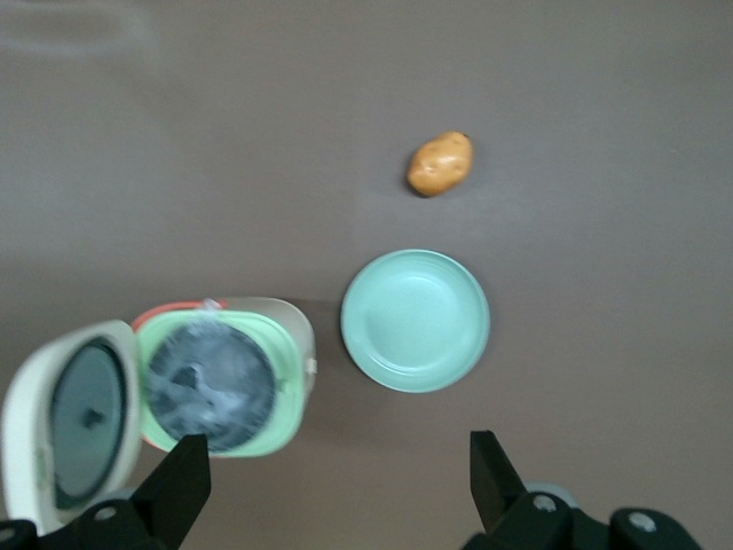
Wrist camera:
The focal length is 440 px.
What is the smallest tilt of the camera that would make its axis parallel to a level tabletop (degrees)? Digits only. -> 85
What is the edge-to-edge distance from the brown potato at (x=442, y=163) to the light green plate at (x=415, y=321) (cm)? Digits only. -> 7.4
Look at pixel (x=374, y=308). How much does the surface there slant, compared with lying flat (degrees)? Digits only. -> 3
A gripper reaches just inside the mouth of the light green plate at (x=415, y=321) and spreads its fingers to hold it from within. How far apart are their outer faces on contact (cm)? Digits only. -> 18.8
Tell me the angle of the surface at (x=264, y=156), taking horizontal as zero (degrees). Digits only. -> 0
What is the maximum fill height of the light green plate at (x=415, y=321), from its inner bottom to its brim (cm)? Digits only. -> 1.7
